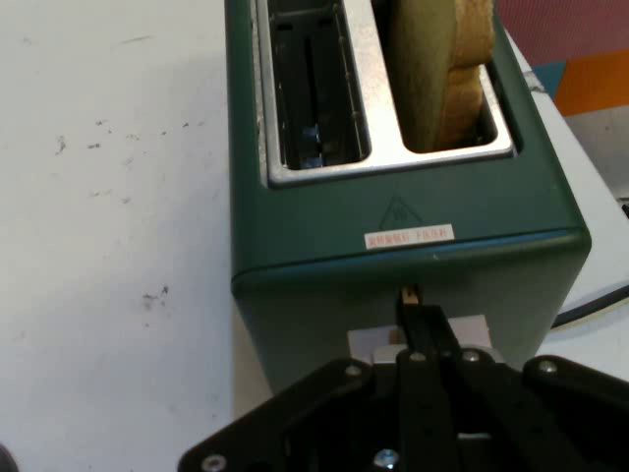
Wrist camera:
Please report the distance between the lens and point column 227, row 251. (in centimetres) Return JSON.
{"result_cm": 41.3}
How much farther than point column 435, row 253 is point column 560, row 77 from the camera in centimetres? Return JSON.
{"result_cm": 87.2}
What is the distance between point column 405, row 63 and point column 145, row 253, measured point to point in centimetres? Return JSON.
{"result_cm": 22.7}
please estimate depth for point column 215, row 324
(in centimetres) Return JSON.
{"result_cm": 38.3}
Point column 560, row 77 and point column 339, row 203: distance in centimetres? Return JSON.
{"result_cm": 99.8}
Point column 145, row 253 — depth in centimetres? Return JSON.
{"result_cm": 41.8}
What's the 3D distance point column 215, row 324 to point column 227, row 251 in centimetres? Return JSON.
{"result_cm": 5.5}
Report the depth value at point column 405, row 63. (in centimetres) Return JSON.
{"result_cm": 29.5}
